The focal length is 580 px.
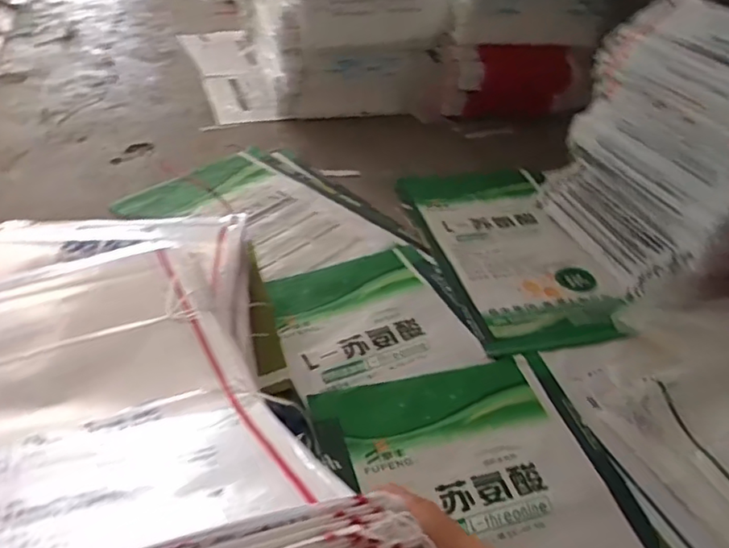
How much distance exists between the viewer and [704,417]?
3.996ft

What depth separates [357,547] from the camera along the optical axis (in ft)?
1.519

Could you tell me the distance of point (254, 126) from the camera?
2190mm

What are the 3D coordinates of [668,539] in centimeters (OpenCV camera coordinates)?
(54.8, 47.9, 104.0)

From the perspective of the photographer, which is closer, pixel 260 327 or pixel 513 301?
pixel 260 327

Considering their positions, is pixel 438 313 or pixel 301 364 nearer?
pixel 301 364

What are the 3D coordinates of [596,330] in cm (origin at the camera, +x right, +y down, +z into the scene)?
(57.7, 14.2, 144.9)

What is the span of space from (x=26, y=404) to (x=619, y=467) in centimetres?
105.5

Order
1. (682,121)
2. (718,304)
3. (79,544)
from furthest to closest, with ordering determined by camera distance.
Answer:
1. (682,121)
2. (718,304)
3. (79,544)

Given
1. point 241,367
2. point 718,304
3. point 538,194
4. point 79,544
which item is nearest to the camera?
point 79,544

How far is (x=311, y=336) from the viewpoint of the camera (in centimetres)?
133.5

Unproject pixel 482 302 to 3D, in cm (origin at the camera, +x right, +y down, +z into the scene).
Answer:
(30.5, 7.5, 151.4)

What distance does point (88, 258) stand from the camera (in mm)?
1107

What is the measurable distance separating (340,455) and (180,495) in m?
0.500

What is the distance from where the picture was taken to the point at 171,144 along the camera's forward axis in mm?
2034

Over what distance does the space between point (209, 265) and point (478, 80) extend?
1501mm

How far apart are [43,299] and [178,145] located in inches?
44.48

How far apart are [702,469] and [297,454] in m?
0.821

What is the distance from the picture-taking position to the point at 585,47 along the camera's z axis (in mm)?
2278

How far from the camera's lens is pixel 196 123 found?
7.202ft

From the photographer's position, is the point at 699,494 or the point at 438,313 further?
the point at 438,313

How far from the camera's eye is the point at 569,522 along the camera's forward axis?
104.5cm

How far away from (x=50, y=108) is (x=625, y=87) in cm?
190.6
